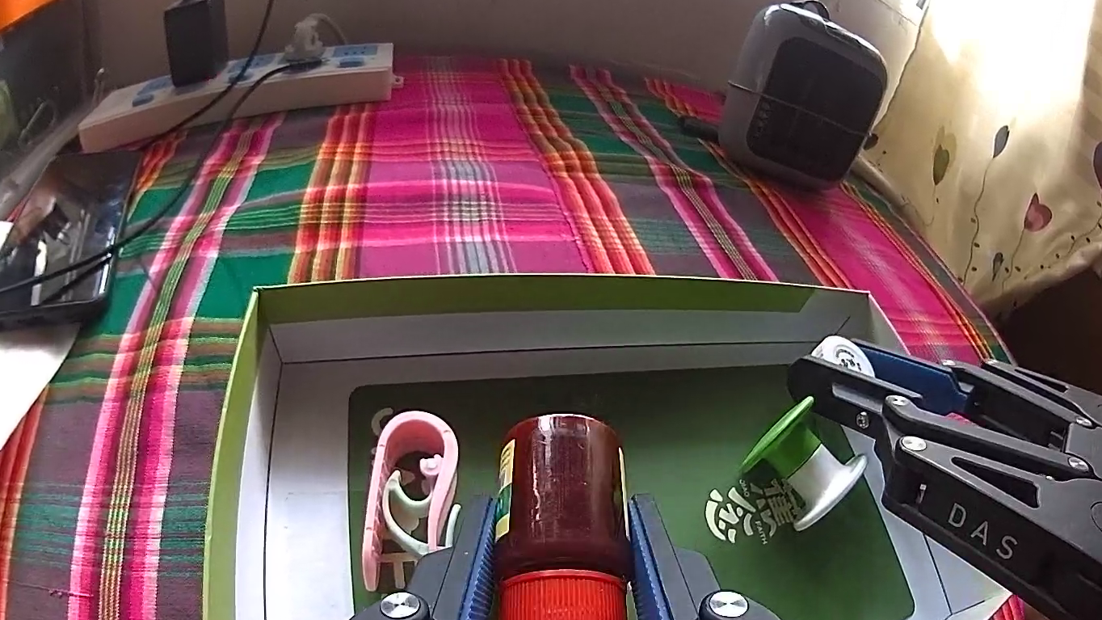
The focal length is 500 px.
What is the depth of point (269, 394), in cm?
13.6
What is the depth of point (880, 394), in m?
0.137
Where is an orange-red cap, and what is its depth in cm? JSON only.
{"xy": [557, 617], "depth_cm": 9.0}
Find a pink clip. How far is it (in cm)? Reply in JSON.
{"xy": [413, 432], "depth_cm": 12.9}
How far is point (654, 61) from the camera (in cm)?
42.9
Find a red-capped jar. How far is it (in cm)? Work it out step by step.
Location: (561, 501)
Opposite edges: (496, 542), (628, 542)
Apparent size = 628 - 496 = 132 px
Physical size ≈ 2.9 cm
Depth = focal length · physical size / apparent size = 500 · 2.9 / 132 = 11.0 cm
